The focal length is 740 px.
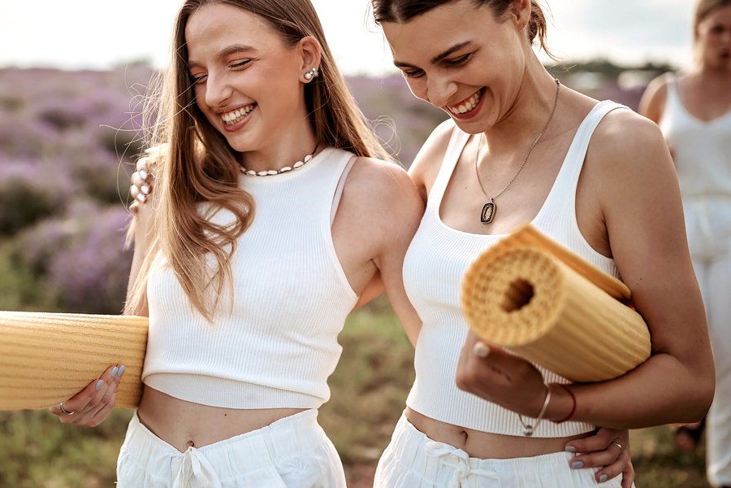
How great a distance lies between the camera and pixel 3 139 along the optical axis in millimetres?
9546

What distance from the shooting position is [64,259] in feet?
19.7

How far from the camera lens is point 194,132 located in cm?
224

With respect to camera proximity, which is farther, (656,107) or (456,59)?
(656,107)

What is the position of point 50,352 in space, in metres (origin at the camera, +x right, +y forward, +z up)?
(-0.70, 1.60, -0.24)

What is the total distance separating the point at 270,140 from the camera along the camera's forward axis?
215 cm

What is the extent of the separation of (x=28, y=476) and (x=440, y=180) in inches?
120

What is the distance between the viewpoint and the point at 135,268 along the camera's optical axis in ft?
7.58

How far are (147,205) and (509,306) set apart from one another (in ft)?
4.77

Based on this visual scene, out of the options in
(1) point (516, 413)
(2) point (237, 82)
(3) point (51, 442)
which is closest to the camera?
(1) point (516, 413)

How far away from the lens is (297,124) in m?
2.22

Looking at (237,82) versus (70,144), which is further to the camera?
(70,144)

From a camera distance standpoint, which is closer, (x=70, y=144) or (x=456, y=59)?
(x=456, y=59)

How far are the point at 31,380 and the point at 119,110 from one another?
10.4 m

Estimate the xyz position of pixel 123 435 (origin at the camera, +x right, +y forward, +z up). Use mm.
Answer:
(-1449, 4333, -1144)

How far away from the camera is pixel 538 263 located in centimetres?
121

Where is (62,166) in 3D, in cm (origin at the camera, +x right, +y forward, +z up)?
(-356, 844, 91)

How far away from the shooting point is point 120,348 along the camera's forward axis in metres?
1.91

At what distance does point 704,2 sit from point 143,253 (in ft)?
11.3

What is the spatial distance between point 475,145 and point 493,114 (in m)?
0.23

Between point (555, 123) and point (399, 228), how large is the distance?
19.2 inches

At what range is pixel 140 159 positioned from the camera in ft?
7.99

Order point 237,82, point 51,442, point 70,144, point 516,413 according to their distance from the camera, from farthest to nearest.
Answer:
point 70,144, point 51,442, point 237,82, point 516,413
